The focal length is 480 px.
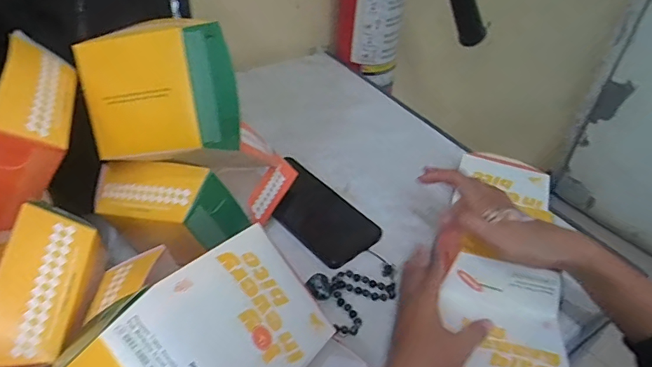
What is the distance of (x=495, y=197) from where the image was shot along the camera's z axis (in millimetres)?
465

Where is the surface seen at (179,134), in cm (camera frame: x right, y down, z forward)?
(-12.2, -4.1, 39.8)

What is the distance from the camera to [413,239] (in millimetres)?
524

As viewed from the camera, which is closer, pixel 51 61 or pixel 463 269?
pixel 51 61

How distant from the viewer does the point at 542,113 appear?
1.68 metres

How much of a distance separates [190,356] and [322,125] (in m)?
0.43

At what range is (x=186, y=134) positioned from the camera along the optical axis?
15.73 inches

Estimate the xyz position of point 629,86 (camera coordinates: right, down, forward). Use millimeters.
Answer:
(955, -306, 1507)

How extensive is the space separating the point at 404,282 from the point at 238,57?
21.47 inches

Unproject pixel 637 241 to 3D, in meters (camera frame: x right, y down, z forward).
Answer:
(1.079, 0.200, 1.655)

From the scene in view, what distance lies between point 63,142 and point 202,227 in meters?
0.12

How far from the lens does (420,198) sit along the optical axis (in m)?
0.58

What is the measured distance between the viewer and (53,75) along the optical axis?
0.34 meters

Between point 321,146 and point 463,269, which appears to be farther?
point 321,146

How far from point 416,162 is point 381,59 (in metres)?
0.27

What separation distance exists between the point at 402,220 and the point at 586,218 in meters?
1.49

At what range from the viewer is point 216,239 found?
0.41m

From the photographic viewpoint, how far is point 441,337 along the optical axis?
0.38m

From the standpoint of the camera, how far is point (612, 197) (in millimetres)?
1692

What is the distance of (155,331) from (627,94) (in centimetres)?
168.0

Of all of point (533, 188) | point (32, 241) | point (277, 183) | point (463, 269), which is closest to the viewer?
point (32, 241)

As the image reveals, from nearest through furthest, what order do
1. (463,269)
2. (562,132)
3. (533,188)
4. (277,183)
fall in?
(463,269) < (277,183) < (533,188) < (562,132)

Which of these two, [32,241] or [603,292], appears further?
[603,292]
